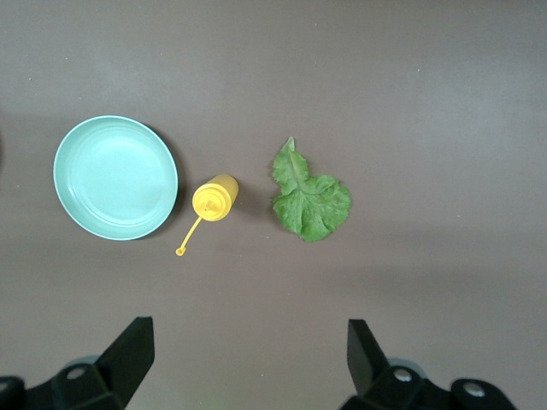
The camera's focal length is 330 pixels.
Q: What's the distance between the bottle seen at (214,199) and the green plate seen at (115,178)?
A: roughly 9.5 inches
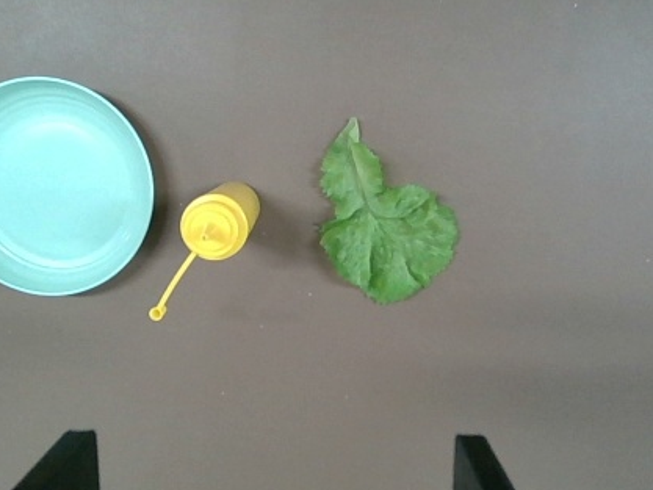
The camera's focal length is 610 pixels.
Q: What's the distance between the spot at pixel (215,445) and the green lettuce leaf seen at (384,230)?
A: roughly 10.9 inches
